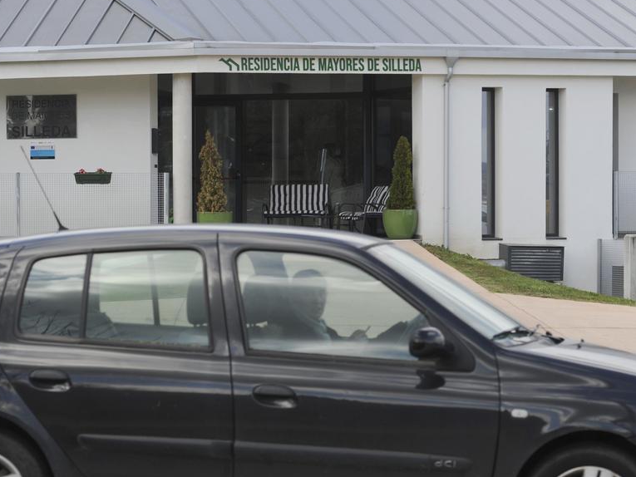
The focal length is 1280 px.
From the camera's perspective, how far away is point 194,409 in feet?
18.1

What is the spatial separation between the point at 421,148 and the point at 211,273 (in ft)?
51.4

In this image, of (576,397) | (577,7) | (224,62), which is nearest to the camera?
(576,397)

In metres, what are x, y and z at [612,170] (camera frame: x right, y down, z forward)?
(5.03, -1.16, 22.22)

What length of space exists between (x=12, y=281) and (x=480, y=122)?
1613 cm

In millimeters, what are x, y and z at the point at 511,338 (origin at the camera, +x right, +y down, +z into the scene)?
(871, 451, 5809)

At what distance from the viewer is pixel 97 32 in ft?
67.0

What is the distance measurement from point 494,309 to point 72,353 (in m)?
2.04

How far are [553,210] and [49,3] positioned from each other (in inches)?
361

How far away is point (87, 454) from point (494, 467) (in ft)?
5.79

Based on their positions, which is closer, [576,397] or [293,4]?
[576,397]

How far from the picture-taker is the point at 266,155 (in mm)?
24331

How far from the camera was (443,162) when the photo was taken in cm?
2123

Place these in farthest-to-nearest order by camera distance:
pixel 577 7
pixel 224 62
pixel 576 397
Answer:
pixel 577 7, pixel 224 62, pixel 576 397

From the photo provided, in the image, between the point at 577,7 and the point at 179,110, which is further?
the point at 577,7

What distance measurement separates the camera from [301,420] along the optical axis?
545 centimetres

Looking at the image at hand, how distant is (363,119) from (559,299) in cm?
748

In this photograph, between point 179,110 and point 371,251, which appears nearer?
point 371,251

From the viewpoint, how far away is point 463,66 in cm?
2106

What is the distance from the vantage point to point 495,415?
537cm

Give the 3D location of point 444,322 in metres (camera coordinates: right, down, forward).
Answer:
(0.54, 0.36, 5.50)

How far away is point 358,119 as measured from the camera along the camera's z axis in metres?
24.0

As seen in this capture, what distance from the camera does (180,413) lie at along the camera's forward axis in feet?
18.2
